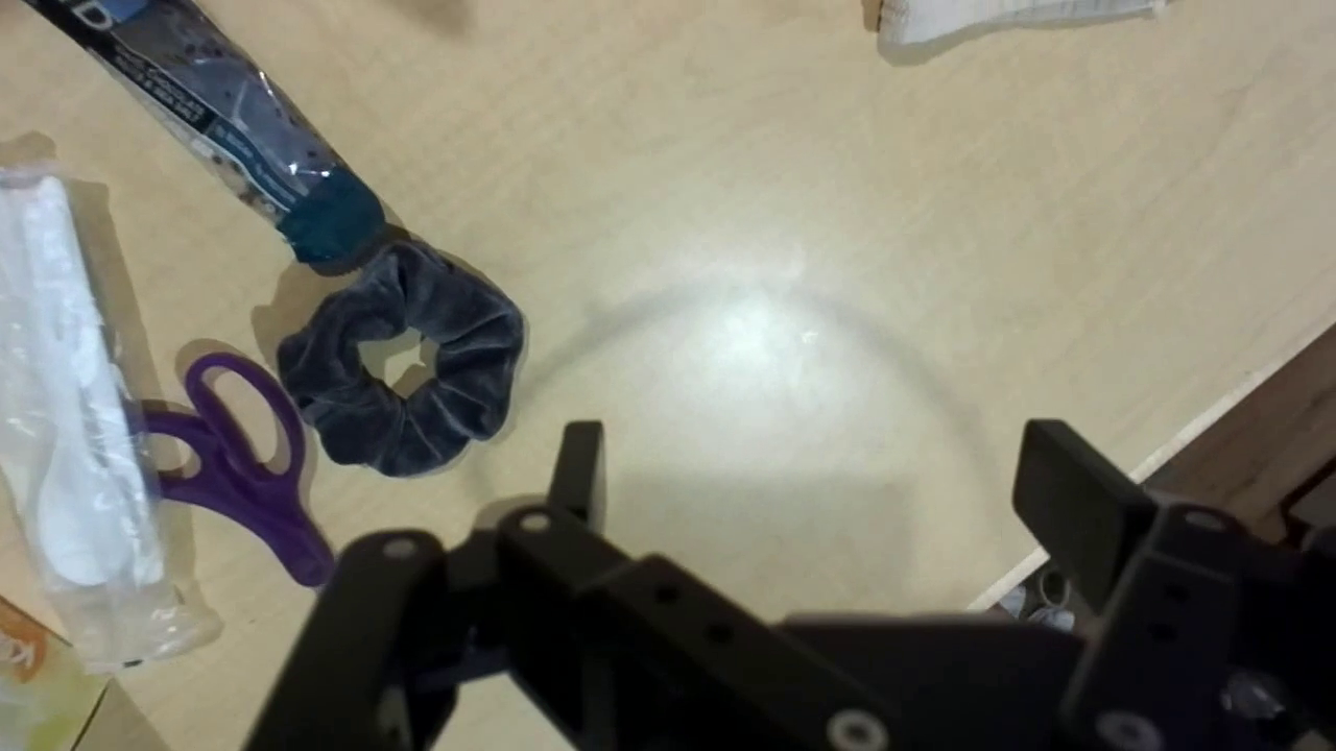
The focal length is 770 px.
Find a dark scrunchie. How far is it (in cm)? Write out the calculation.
Pixel: (397, 434)
Edge pixels: (321, 442), (498, 291)
Size in pixels = sqrt((498 - 321)^2 + (442 - 291)^2) = 233 px
Physical size ≈ 10.0 cm
Distance from the camera = focal length * physical size / size in pixels = 770 * 10.0 / 233 = 33.0 cm
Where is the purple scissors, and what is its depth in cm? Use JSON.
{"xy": [234, 488], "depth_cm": 33.7}
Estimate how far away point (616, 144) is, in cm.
33.5
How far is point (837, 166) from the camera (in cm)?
36.6
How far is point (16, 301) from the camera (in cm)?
27.4
